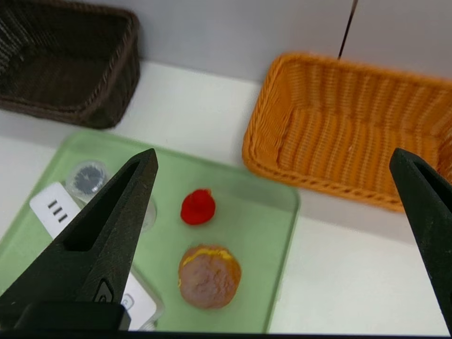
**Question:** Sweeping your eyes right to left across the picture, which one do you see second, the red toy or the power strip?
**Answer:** the power strip

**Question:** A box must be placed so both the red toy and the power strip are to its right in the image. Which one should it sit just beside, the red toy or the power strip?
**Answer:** the power strip

